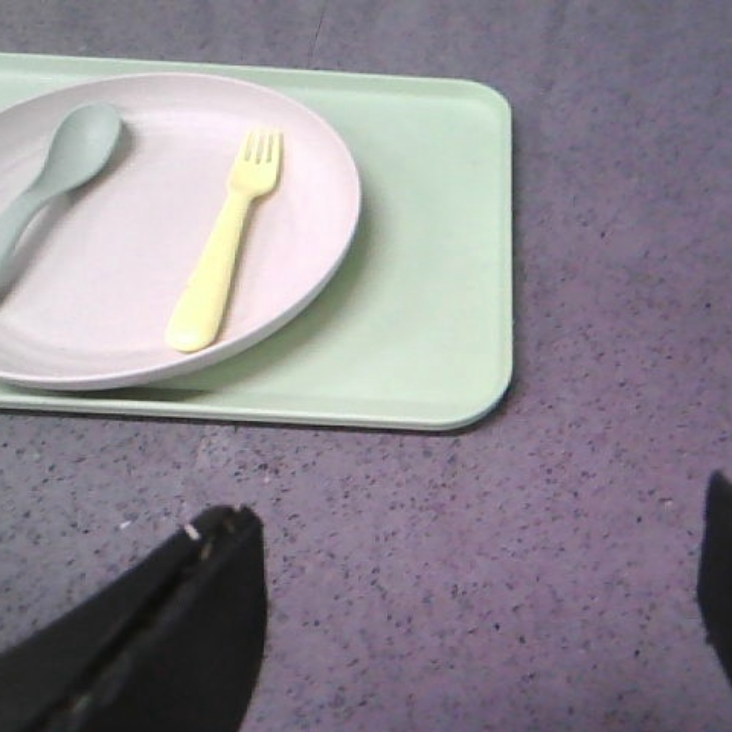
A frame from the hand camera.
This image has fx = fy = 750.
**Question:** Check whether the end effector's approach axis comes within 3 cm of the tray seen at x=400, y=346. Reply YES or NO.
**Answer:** NO.

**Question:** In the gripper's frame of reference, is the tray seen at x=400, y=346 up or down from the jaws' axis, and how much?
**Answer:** Down: 5.3 cm.

